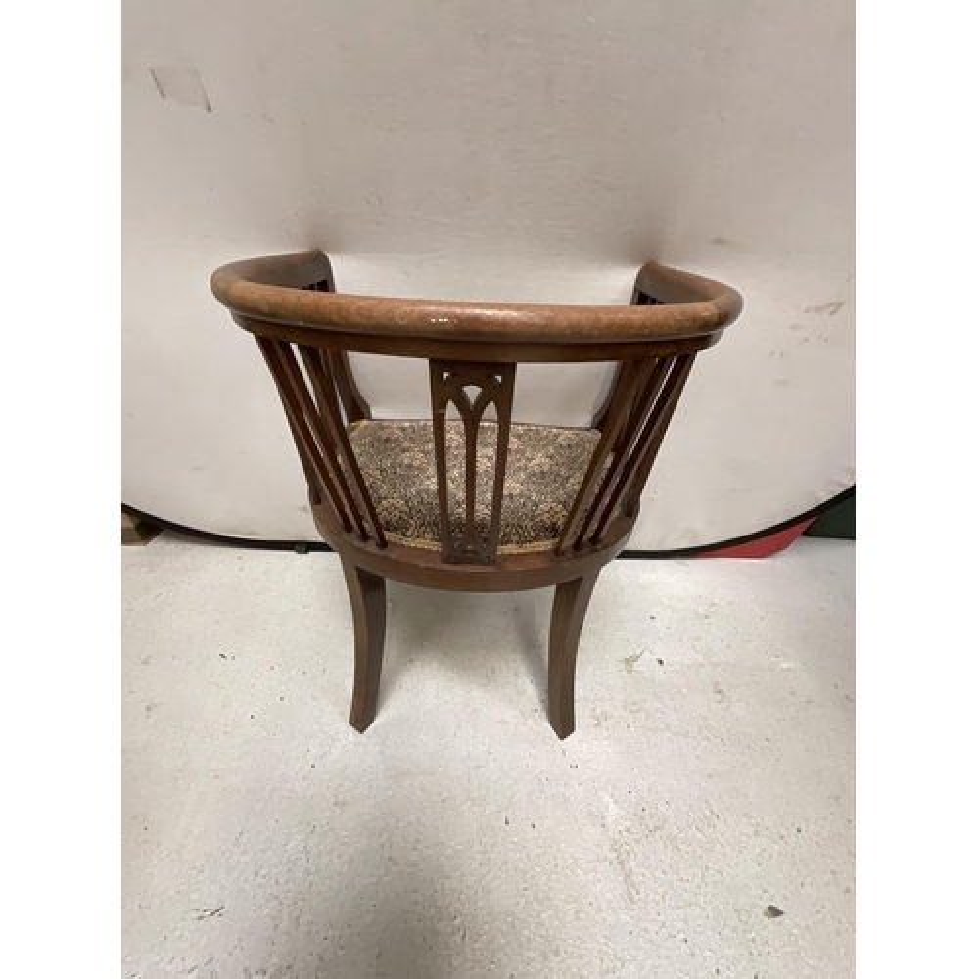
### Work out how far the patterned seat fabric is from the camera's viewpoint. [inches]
The patterned seat fabric sits about 37.8 inches away.

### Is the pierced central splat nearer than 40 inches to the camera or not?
yes

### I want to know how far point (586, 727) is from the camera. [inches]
It's 44.8 inches away.

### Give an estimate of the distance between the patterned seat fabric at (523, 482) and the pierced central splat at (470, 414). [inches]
11.2 inches or so.

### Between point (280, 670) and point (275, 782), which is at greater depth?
Point (280, 670) is further away.

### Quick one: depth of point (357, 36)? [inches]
Depth: 35.4 inches.

